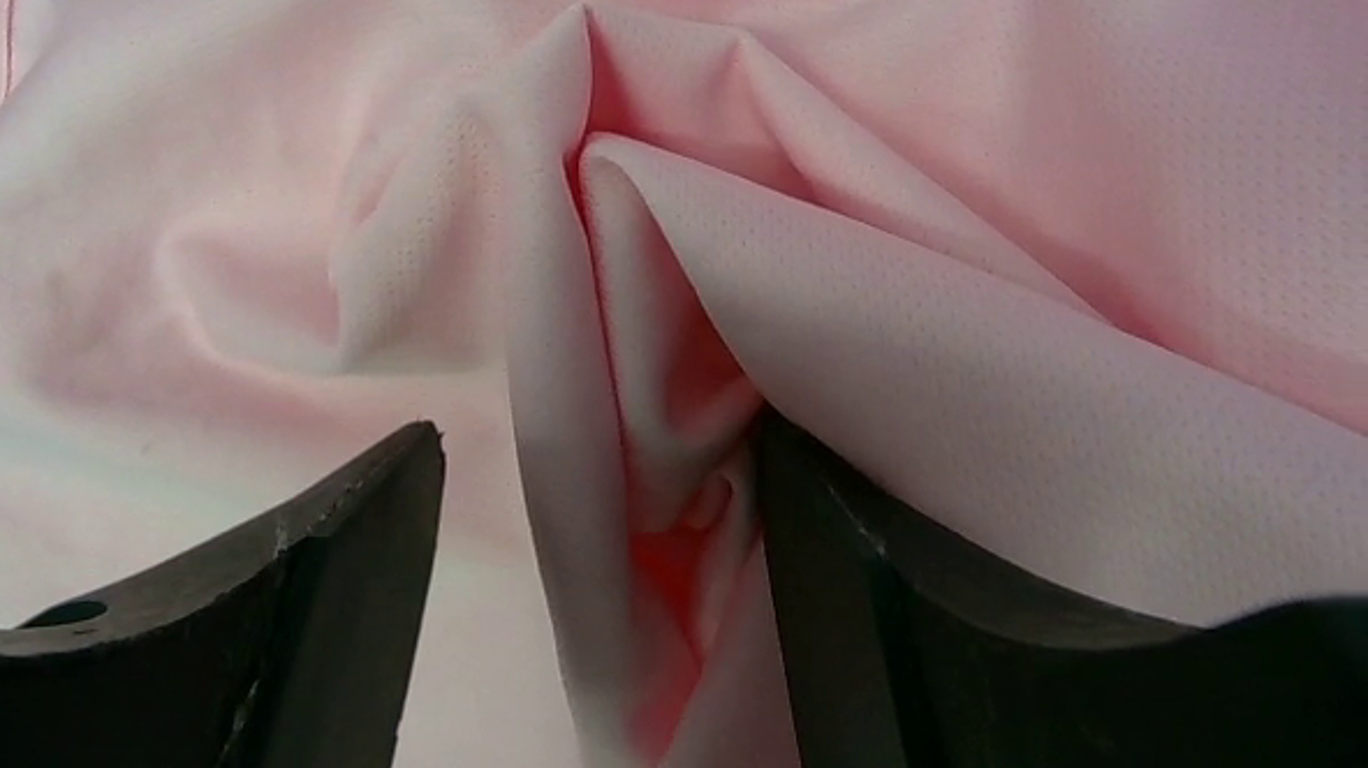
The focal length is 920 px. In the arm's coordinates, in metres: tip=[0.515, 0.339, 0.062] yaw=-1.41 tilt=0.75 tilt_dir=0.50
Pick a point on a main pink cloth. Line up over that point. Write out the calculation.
Main pink cloth: at (563, 107)
Where the gripper would land: (599, 434)
Offset right in the picture ≈ -0.005 m
Offset up in the picture ≈ 0.051 m
Picture right, in the arm's axes = (cos(yaw), sin(yaw)) = (cos(-1.41), sin(-1.41)) = (0.160, -0.987)
Picture up, in the arm's axes = (-sin(yaw), cos(yaw)) = (0.987, 0.160)
Move = offset right × picture right + offset up × picture up = -0.005 × (0.160, -0.987) + 0.051 × (0.987, 0.160) = (0.050, 0.013) m
New position = tip + move = (0.515, 0.339) + (0.050, 0.013) = (0.565, 0.352) m
Length of the move = √(0.050² + 0.013²) = 0.052 m
Lined up before moving (within 0.02 m)? 0.052 ≥ 0.02, so no
